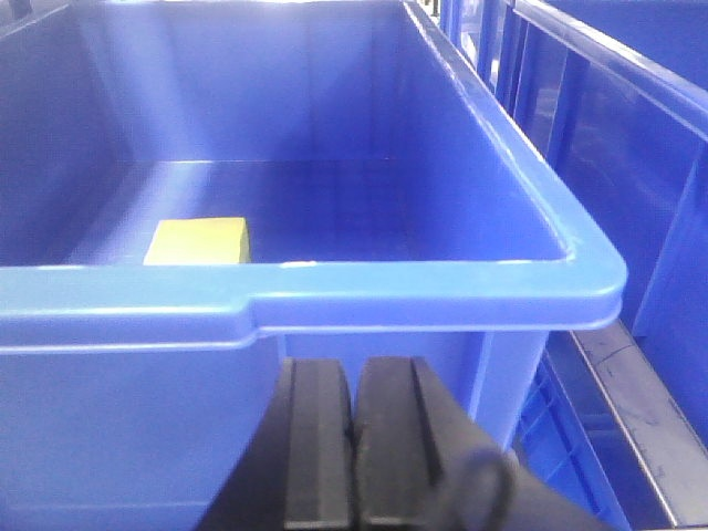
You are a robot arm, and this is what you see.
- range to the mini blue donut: mini blue donut not visible
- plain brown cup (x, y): no plain brown cup in view
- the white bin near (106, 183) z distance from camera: no white bin visible
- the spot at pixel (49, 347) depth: 15.9 centimetres
